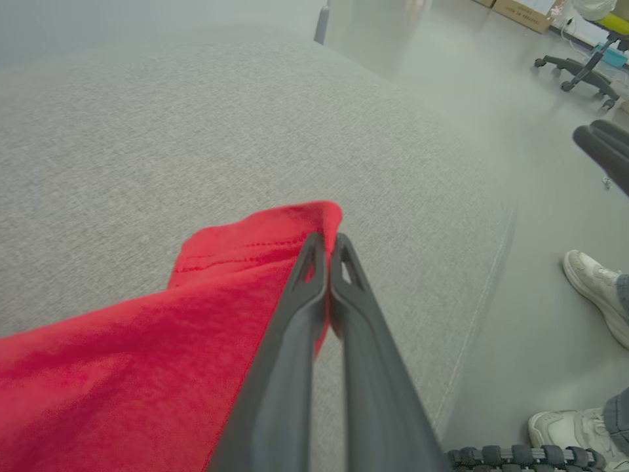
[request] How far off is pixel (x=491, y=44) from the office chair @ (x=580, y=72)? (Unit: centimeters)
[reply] 59.6 cm.
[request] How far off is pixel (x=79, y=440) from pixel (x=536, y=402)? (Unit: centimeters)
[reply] 76.0 cm.
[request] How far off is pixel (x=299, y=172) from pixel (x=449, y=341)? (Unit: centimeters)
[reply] 18.1 cm.
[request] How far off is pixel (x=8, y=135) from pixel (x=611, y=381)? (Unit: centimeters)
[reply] 106.6 cm.
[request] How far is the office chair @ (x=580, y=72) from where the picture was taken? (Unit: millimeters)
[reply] 1950 mm.
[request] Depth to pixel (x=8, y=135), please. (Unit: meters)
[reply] 0.221 m.
